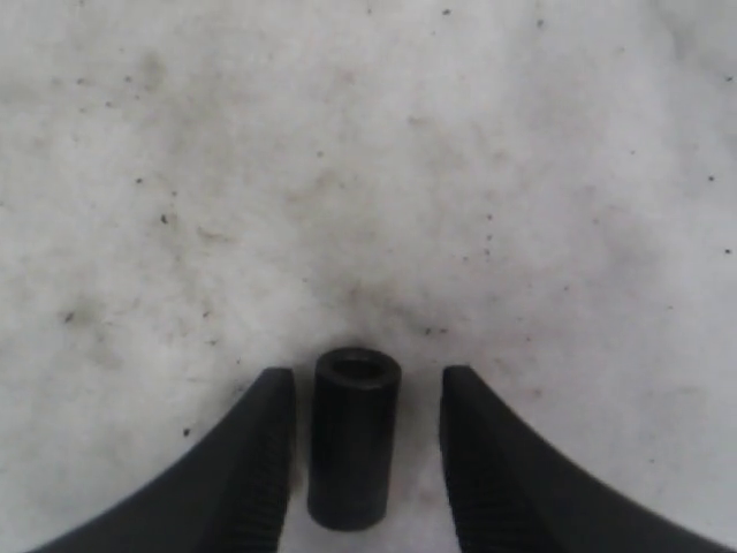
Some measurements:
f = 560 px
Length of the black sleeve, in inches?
Approximately 1.5 inches
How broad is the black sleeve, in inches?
Approximately 0.7 inches
